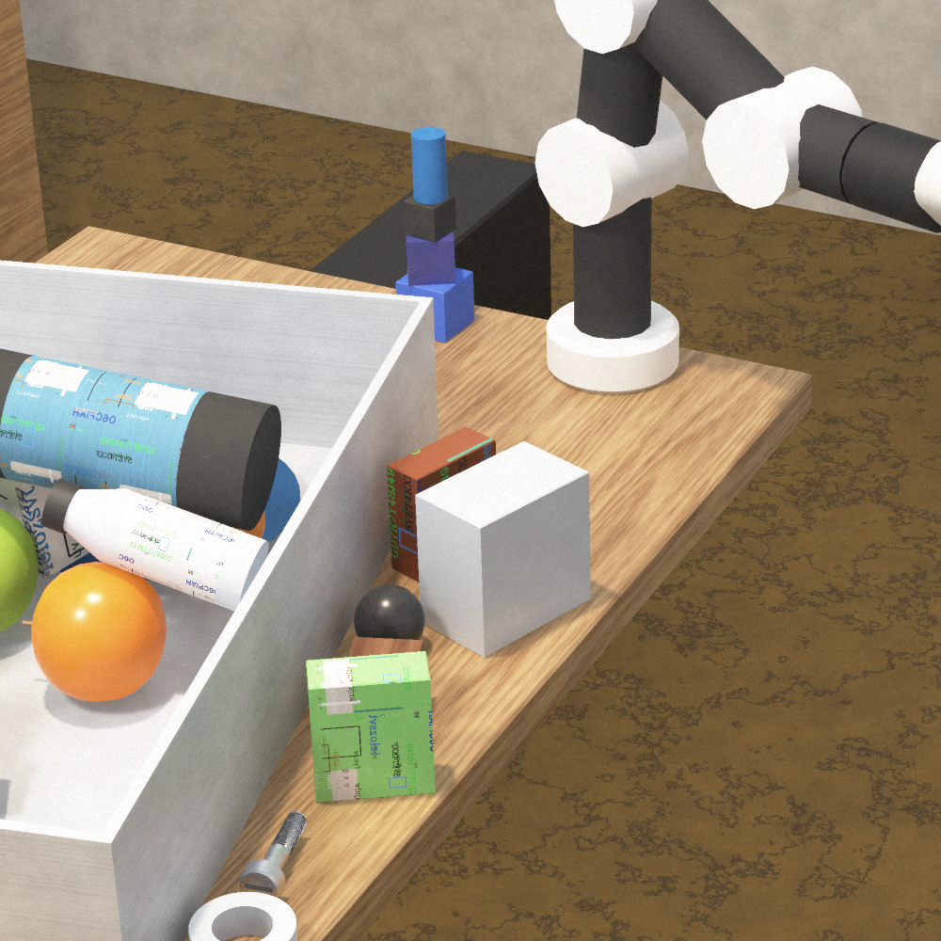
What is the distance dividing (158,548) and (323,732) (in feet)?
0.506

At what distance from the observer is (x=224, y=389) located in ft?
6.317

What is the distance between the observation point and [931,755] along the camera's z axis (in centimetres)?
313.1

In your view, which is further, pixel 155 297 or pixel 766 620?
pixel 766 620

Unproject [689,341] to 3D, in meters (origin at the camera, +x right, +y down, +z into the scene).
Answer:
(0.310, -0.183, 4.017)

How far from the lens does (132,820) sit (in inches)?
54.39

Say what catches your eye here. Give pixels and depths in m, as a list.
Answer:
- box (503,548): 1.679 m
- bolt (275,859): 1.510 m

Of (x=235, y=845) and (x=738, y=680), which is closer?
(x=235, y=845)

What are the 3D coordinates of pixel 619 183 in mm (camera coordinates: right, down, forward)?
(100, -192, 1906)

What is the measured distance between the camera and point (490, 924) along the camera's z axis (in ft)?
9.502

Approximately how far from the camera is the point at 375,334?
1.875 metres

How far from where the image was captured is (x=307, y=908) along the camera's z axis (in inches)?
59.02

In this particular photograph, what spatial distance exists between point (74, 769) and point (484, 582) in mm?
263

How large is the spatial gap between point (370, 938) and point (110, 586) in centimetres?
132.0

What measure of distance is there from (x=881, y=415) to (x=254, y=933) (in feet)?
8.019

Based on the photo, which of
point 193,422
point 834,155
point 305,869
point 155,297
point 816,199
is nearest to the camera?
point 305,869

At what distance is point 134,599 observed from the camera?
163.4cm

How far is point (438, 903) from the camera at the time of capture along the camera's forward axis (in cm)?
292.8
